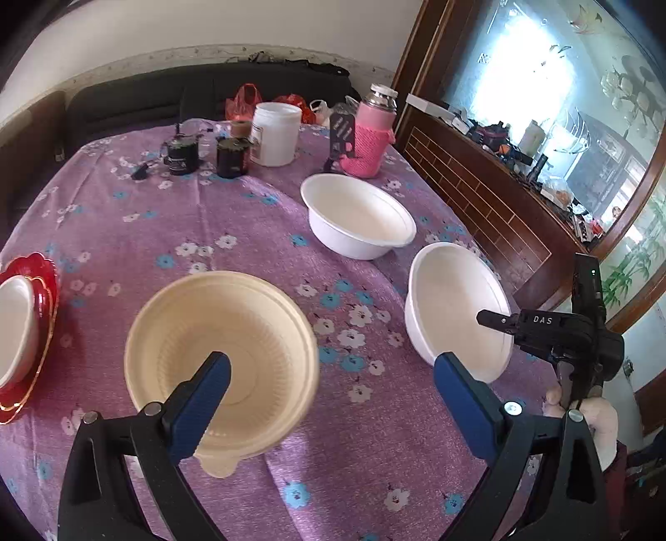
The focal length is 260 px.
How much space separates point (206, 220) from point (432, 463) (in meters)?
0.384

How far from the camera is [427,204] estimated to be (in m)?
0.455

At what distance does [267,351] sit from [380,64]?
200.5 centimetres

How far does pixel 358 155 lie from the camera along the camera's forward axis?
1.426 ft

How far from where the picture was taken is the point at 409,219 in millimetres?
329

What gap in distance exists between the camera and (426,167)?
1156 millimetres

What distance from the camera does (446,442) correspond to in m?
0.201

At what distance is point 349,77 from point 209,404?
1.930 m

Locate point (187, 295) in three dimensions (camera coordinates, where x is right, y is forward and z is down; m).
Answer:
(-0.123, 0.192, 0.012)

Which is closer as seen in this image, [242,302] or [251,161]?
[242,302]

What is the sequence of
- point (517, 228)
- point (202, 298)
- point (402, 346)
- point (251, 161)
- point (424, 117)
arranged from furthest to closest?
point (424, 117) → point (517, 228) → point (251, 161) → point (402, 346) → point (202, 298)

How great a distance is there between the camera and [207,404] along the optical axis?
0.082 m

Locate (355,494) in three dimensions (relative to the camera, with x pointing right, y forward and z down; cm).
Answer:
(1.8, 15.2, 17.1)

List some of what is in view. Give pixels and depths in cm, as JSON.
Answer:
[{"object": "cream bowl", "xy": [260, 347], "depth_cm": 22.0}]

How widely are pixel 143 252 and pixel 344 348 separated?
0.854 feet

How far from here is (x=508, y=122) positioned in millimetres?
859

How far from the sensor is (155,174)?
34.3cm

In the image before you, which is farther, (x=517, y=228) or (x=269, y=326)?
(x=517, y=228)
